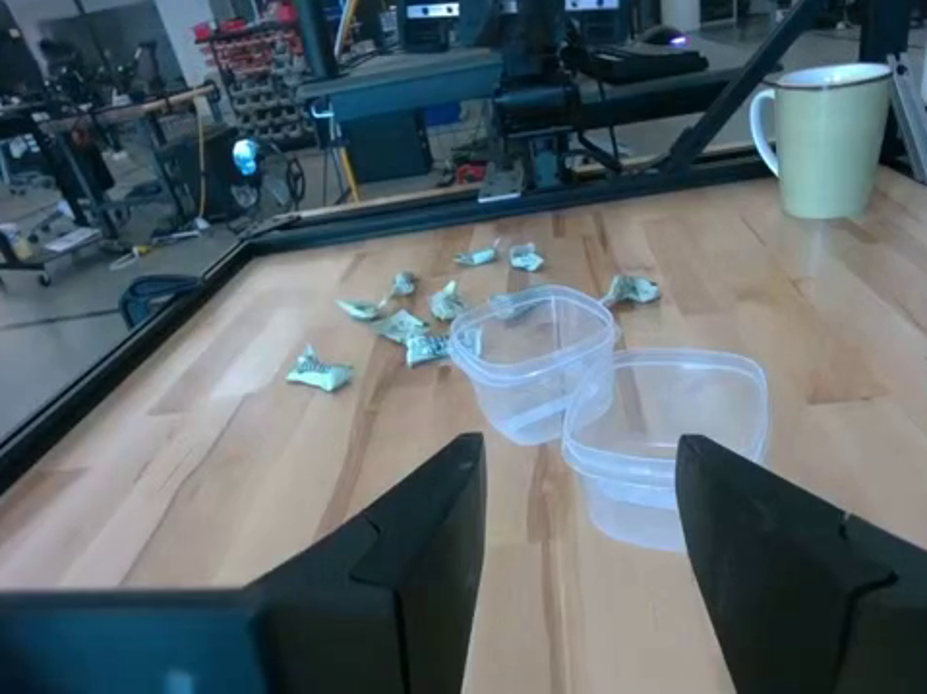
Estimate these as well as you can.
For someone standing behind the camera and looking the same way, is the mug near 833,101 to their left or right?
right
Looking at a transparency of this image from the side where it reads correctly, is the mug near 833,101 to the left or right?
right
